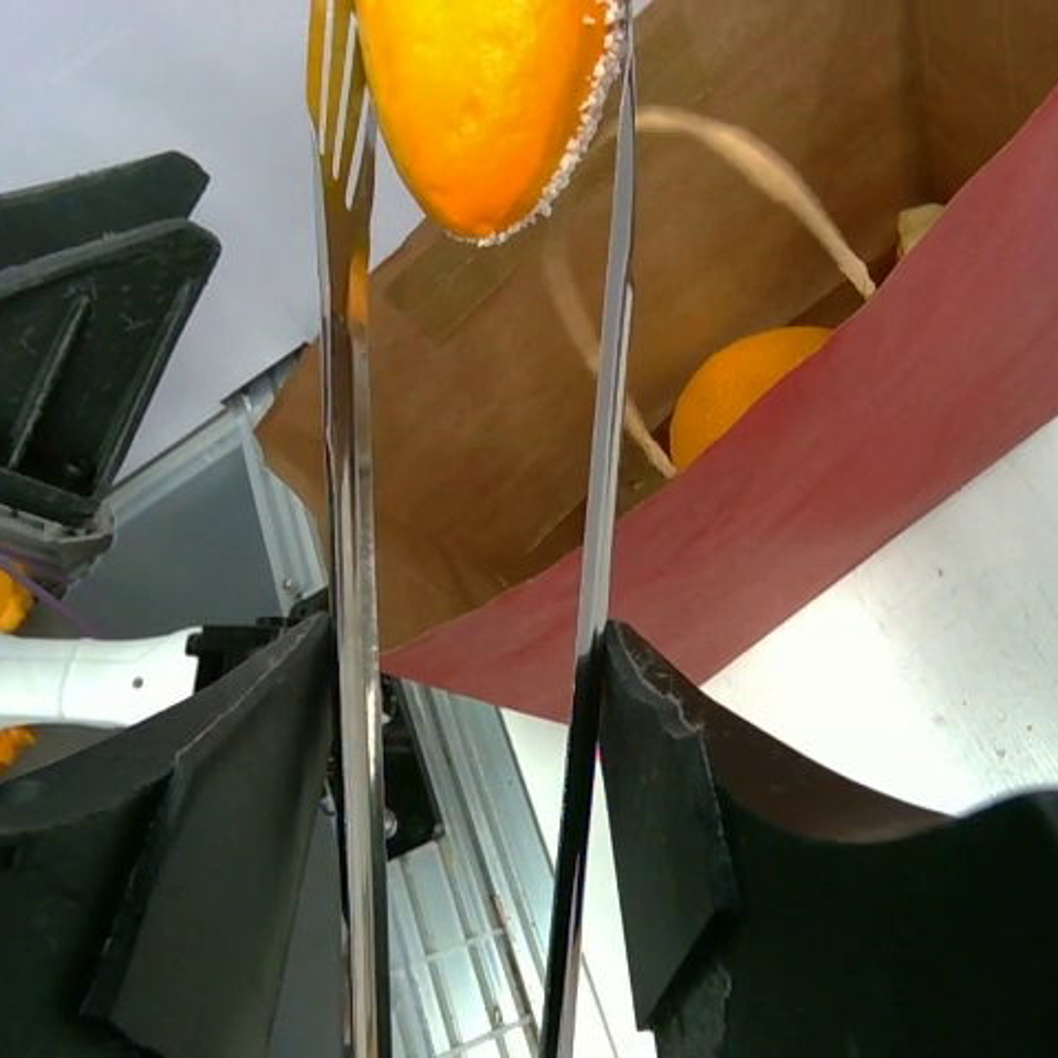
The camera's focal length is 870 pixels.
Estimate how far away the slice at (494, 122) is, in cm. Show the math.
Real span ≈ 4.2 cm
Endpoints: (380, 122), (598, 122)
Span in the image = 598 − 380 = 218 px
Distance = focal length × real span / span in the image = 870 × 4.2 / 218 = 16.8 cm
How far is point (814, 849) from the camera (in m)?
0.048
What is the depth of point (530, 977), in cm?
49.8
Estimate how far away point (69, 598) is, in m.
0.772
